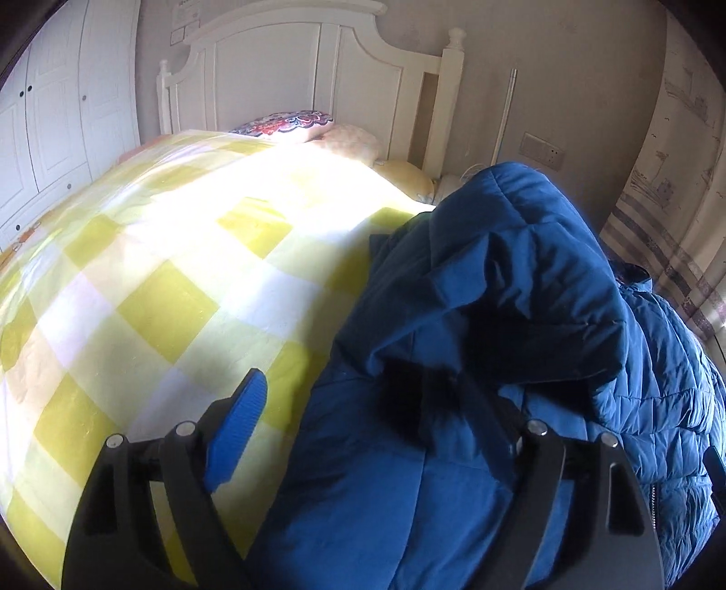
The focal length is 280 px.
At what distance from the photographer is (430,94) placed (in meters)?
0.733

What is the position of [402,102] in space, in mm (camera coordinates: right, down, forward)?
(140, -668, 781)

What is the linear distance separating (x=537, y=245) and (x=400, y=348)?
7.7cm

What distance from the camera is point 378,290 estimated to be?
14.2 centimetres

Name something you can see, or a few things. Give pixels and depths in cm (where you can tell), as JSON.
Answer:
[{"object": "large blue quilted puffer jacket", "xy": [522, 318]}, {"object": "yellow-and-white checked cover", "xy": [181, 282], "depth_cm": 17.0}, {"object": "white headboard", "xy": [295, 72], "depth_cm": 79.0}]

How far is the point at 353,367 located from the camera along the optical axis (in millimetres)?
138

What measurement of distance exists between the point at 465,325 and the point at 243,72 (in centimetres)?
131.4

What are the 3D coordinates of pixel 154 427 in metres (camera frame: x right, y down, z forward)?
(-0.118, 0.074, 0.115)

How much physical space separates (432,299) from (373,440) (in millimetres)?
69

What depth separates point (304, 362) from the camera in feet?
0.538

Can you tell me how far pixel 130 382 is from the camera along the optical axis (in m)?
0.121

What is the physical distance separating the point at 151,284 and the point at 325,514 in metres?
0.176

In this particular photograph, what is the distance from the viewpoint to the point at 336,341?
0.147m

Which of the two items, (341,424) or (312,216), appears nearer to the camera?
(341,424)

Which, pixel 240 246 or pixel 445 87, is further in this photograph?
pixel 445 87

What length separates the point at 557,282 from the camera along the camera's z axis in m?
0.098

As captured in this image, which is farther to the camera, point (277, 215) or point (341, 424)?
point (277, 215)

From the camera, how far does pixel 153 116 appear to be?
110.0 cm
